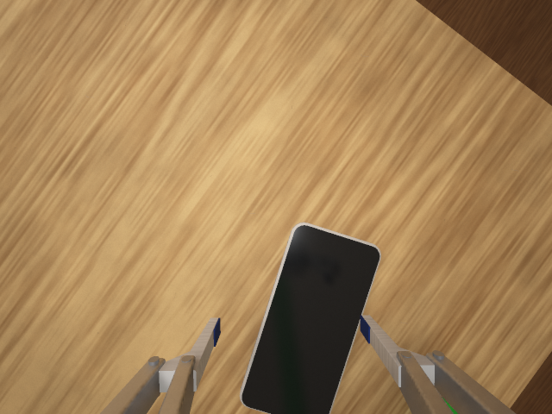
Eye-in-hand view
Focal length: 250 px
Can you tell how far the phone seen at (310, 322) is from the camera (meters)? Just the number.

0.207

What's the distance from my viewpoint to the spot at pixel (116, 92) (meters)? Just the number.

0.207

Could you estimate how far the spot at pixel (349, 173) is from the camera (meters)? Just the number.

0.213

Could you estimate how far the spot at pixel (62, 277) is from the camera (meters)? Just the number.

0.209

